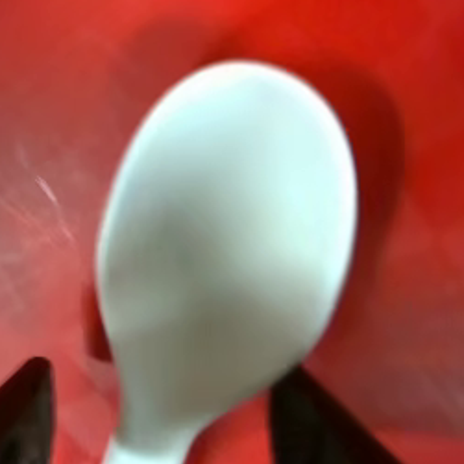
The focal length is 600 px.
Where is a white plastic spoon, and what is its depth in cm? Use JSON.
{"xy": [232, 206], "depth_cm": 7.8}
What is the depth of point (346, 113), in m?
0.08
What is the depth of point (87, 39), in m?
0.08
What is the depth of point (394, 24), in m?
0.07
